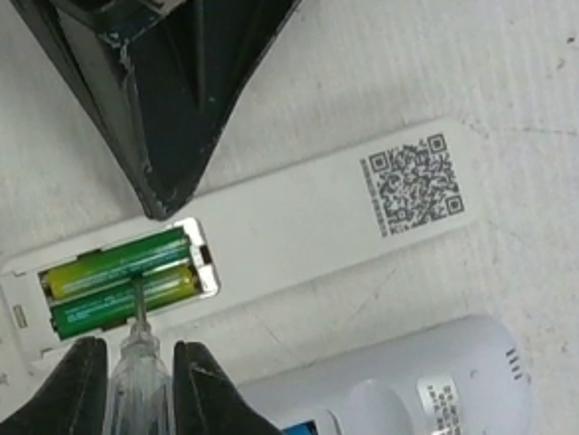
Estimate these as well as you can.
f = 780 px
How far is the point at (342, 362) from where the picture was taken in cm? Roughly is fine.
26
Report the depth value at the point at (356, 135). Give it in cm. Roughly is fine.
27
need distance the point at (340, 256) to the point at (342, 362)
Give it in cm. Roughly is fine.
4
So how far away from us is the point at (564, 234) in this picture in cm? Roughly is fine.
29
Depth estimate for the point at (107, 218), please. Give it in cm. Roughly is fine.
24
